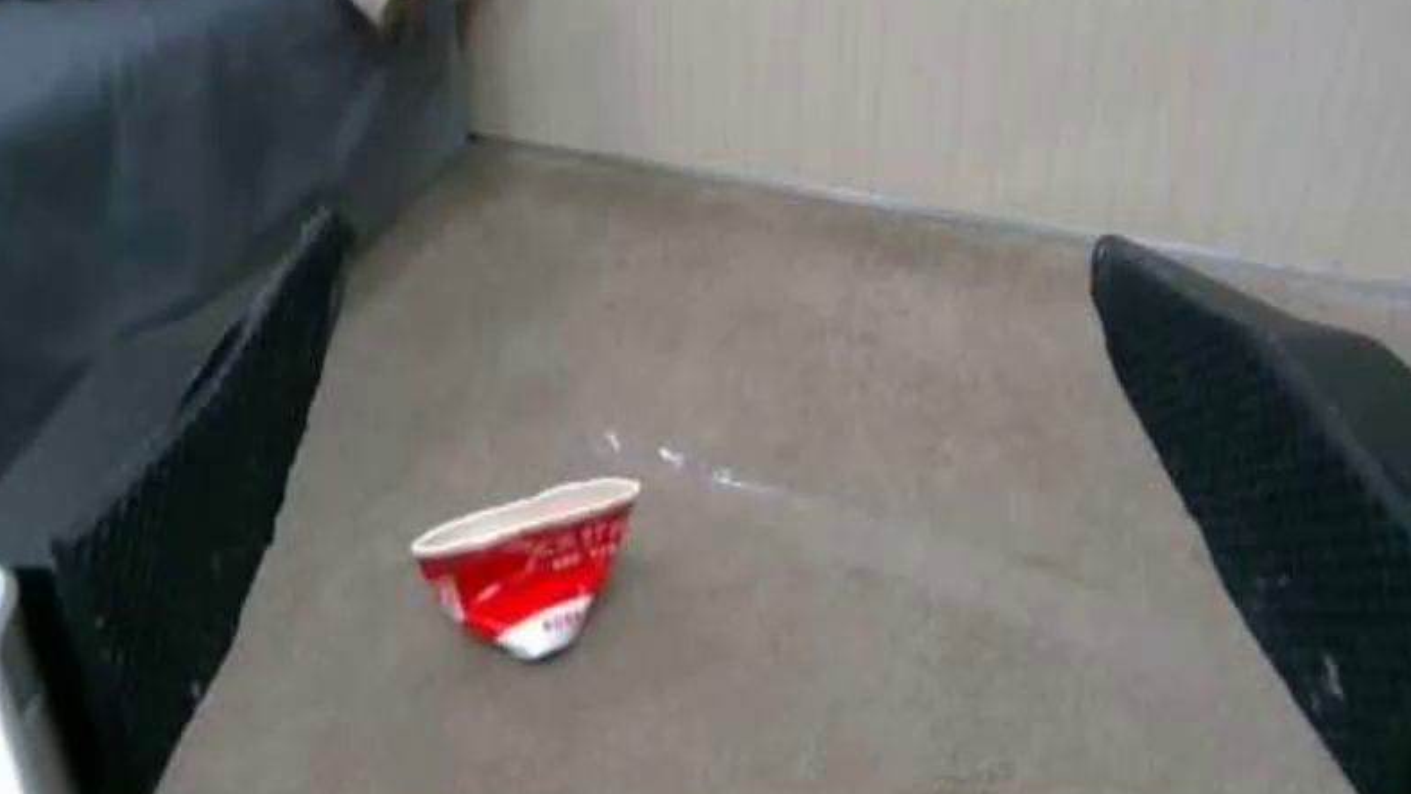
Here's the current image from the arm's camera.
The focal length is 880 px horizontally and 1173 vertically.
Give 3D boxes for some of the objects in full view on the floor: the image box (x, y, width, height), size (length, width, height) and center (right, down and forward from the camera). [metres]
- red paper cup: [411, 479, 229, 182], [0.146, 0.036, 0.081], [-0.118, 0.078, 0.621] m

